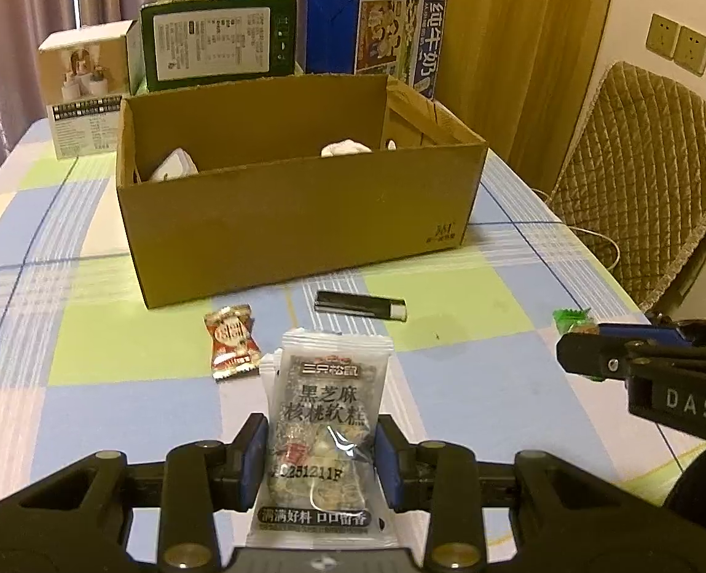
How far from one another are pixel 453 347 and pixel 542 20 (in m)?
0.86

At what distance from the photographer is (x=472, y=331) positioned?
0.41 m

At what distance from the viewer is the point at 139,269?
0.35 meters

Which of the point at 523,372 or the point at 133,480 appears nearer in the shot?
the point at 133,480

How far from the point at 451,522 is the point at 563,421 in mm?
328

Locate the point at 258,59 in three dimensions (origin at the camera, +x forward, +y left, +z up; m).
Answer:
(0.554, 0.121, 0.307)

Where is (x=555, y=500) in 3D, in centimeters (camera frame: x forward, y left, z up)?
(7.1, -3.8, -3.8)

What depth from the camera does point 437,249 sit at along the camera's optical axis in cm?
49.5

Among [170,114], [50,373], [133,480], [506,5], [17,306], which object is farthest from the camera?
[506,5]

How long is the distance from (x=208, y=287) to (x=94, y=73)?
39.2 centimetres

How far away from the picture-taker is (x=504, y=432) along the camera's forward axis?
33.3 centimetres

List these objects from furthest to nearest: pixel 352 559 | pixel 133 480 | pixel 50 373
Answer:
1. pixel 50 373
2. pixel 133 480
3. pixel 352 559

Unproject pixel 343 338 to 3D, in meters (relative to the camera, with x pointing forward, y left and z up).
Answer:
(0.163, 0.003, -0.019)

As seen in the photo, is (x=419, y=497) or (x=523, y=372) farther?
(x=523, y=372)

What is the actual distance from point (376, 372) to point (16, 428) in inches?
12.04

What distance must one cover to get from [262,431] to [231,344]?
0.23 meters

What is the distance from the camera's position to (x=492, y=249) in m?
0.51

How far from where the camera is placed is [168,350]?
35.7 centimetres

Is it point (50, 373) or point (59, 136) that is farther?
point (59, 136)

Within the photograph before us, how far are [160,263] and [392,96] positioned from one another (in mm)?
363

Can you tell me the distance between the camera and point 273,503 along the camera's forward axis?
0.418ft

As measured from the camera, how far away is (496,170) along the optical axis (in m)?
0.67

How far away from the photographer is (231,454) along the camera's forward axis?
10.4 centimetres
